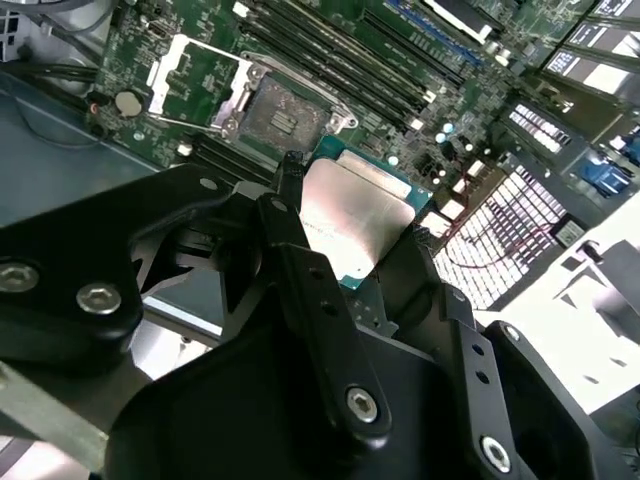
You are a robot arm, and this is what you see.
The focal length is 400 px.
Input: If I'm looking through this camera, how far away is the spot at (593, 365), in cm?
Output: 48.4 cm.
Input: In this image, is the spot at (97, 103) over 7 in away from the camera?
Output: Yes.
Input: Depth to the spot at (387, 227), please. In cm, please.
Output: 14.6 cm.
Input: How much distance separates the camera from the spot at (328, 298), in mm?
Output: 81 mm.
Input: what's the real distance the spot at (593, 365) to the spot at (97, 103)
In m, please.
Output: 0.604 m.
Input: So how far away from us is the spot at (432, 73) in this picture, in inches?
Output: 11.6 in.
